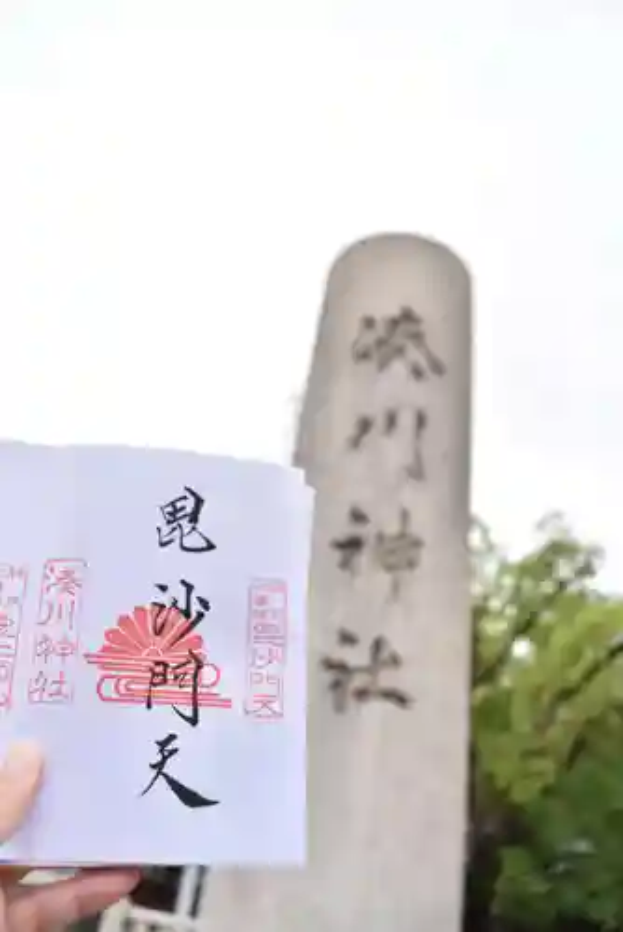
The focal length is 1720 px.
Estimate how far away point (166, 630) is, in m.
0.678
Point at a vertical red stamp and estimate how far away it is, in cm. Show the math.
Location: (56, 632)
Edges: (47, 701), (66, 560)
Apparent size = √((66 - 47)² + (701 - 560)²) = 142 px
True size ≈ 5.6 cm
Distance from the camera = focal length × true size / apparent size = 1720 × 5.6 / 142 = 67.8 cm
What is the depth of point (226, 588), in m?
0.688
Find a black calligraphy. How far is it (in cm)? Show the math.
Location: (176, 640)
Edges: (179, 800), (187, 487)
Apparent size = √((187 - 179)² + (800 - 487)²) = 313 px
True size ≈ 12.4 cm
Distance from the camera = focal length × true size / apparent size = 1720 × 12.4 / 313 = 68.1 cm
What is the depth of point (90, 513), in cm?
68.5
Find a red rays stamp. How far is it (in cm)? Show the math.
Location: (155, 662)
Edges: (84, 655), (230, 699)
Apparent size = √((230 - 84)² + (699 - 655)²) = 152 px
True size ≈ 6.0 cm
Distance from the camera = focal length × true size / apparent size = 1720 × 6.0 / 152 = 67.9 cm
